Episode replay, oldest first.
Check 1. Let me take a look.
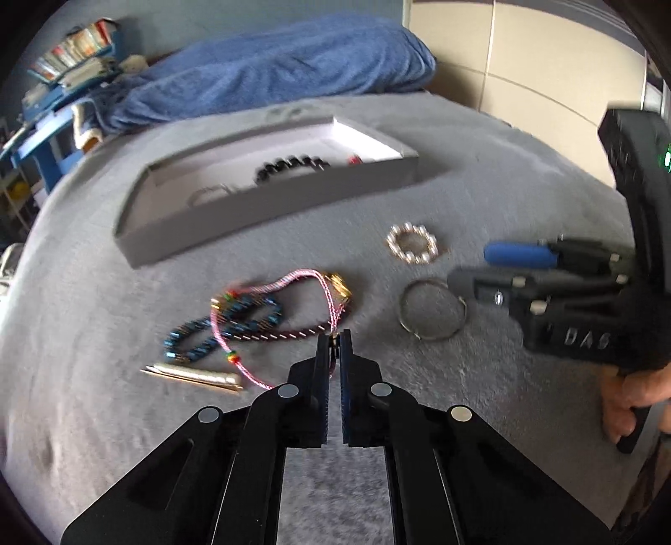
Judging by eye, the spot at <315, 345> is 13.8 centimetres from the camera.
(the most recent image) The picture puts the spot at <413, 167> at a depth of 23.8 centimetres.
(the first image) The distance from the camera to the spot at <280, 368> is 12.7 centimetres.
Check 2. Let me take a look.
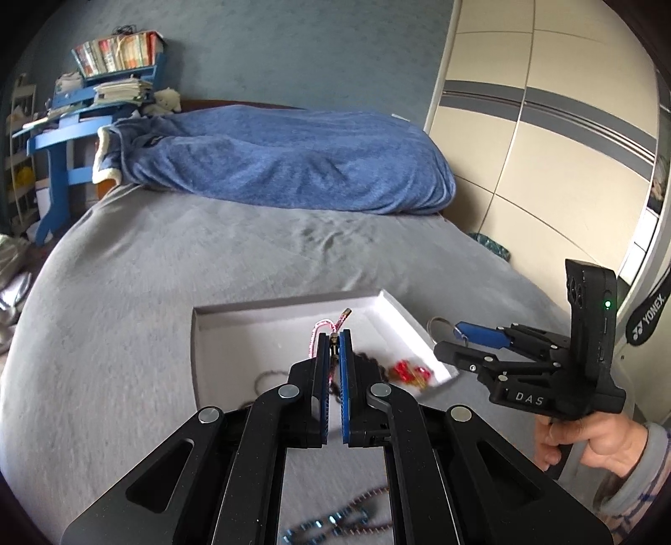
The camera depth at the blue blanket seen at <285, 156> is 78.6 centimetres.
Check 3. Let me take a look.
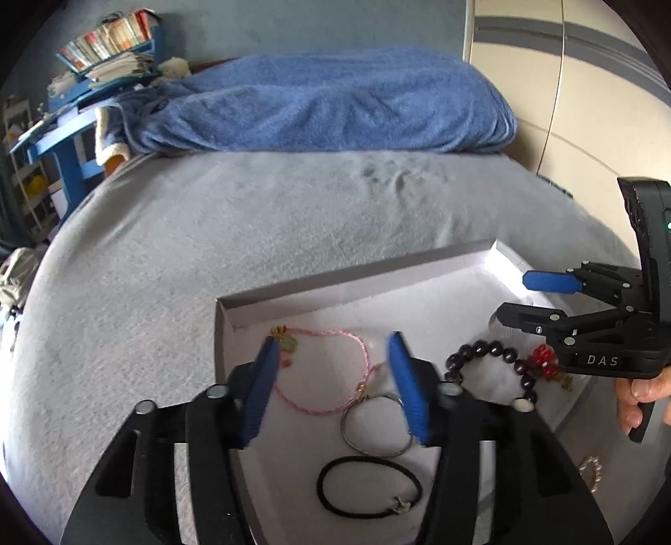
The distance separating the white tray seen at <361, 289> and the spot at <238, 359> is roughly 11.3 centimetres.
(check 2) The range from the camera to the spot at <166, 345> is 26.2 centimetres.
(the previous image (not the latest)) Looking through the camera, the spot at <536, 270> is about 107.4 centimetres away.
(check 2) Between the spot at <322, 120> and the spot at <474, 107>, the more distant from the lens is the spot at <474, 107>.
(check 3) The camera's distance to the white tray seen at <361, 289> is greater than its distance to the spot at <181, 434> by 15.6 centimetres.
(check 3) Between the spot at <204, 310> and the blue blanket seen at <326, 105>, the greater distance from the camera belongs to the blue blanket seen at <326, 105>.
